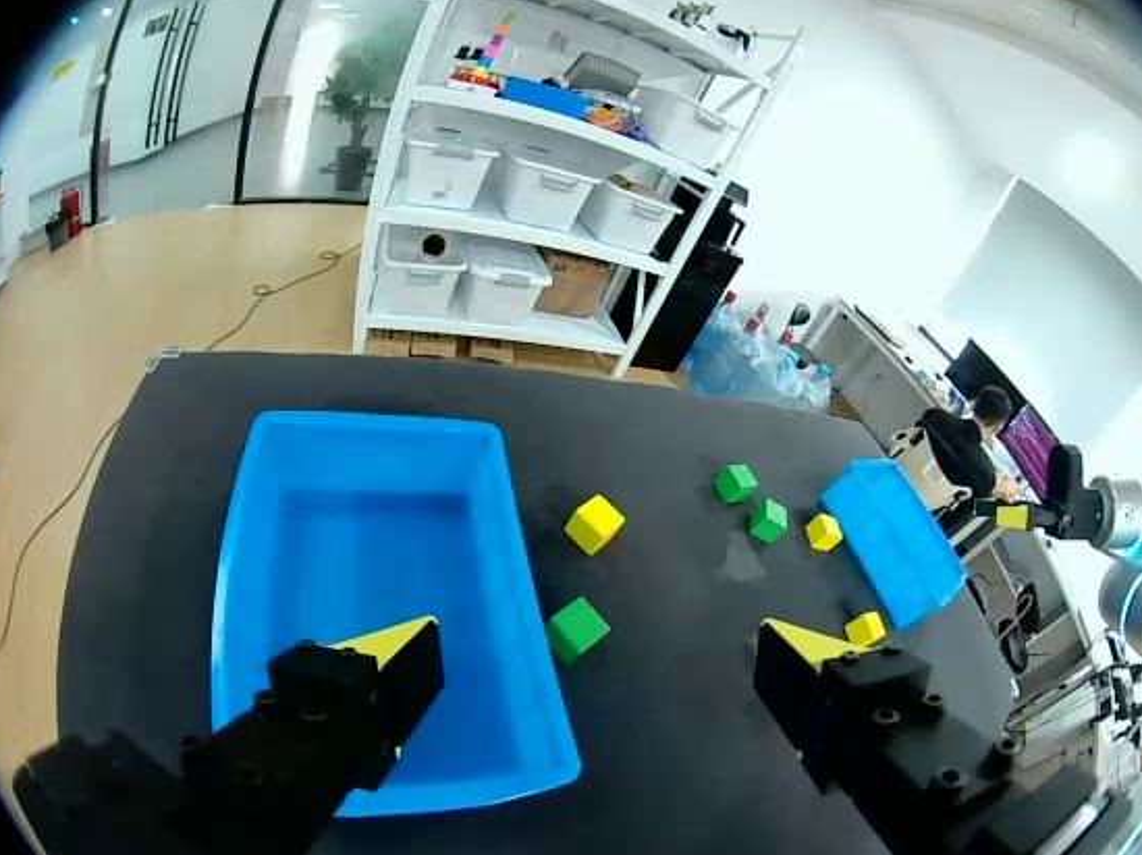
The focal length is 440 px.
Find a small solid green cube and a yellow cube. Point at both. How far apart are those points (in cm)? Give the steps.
Small solid green cube: at (769, 519), depth: about 42.1 cm
Yellow cube: at (599, 519), depth: about 33.1 cm
Offset in the image plane: about 17.5 cm
Depth offset = 42.1 - 33.1 = 9.0 cm
Total distance = sqrt(offset in the image plane^2 + depth offset^2) = sqrt(17.5^2 + 9.0^2) = 19.7 cm
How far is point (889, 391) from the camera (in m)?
2.551
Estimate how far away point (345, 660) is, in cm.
6.8
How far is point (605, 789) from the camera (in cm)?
22.0
